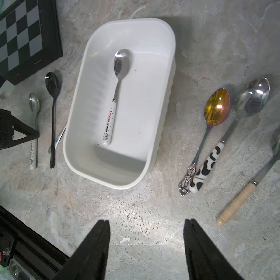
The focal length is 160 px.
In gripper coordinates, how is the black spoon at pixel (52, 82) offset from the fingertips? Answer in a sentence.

From the current fingertip position, the black spoon at pixel (52, 82) is reached by moving 212 mm to the left, 34 mm up and 318 mm forward.

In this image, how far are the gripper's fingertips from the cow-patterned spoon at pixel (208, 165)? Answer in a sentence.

Measured at the fingertips, my distance to the cow-patterned spoon at pixel (208, 165) is 169 mm.

